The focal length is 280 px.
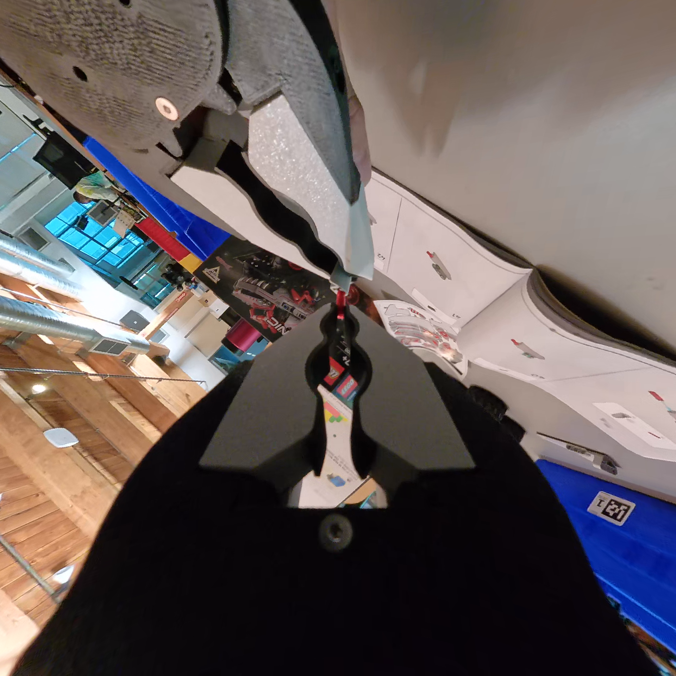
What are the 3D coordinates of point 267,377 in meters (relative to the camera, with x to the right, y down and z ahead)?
(-0.022, 0.012, 0.090)

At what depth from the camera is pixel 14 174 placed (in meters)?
4.69

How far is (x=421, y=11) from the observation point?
0.11 m

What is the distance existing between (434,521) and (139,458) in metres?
5.14

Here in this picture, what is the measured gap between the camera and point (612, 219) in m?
0.13

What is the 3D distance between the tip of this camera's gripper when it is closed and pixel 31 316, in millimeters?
5280

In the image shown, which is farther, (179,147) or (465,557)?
(179,147)

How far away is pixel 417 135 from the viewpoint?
0.16 meters

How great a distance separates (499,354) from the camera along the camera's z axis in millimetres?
238

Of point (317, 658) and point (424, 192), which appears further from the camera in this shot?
point (424, 192)

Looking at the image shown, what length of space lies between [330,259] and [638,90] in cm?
12.5

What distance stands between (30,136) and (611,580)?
7.71 metres

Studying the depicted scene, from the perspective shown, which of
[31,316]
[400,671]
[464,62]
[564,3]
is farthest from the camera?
[31,316]

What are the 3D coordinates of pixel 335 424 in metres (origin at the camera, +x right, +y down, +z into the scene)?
(-0.006, 0.165, 0.539)

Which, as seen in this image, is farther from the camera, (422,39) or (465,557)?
(422,39)

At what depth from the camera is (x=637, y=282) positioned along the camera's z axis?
0.460ft

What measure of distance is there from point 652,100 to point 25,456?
444.8cm

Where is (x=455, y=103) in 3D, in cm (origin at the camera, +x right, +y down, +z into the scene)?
(5.5, -10.9, 13.2)

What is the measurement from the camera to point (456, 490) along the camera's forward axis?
6.0 centimetres

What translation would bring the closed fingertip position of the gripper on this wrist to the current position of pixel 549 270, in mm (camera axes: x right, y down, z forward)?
(126, -26, 16)

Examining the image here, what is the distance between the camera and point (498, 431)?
0.239 ft

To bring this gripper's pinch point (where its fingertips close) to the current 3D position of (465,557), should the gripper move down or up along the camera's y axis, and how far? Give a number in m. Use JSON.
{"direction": "down", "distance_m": 0.051}

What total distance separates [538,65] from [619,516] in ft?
1.40

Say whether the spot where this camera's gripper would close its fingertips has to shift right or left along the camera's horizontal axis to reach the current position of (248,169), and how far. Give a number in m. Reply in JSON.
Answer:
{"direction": "left", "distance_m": 0.036}

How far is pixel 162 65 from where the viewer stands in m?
0.07

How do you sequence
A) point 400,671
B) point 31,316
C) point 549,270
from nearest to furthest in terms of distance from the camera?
point 400,671 → point 549,270 → point 31,316

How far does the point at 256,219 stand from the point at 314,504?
24.26 inches
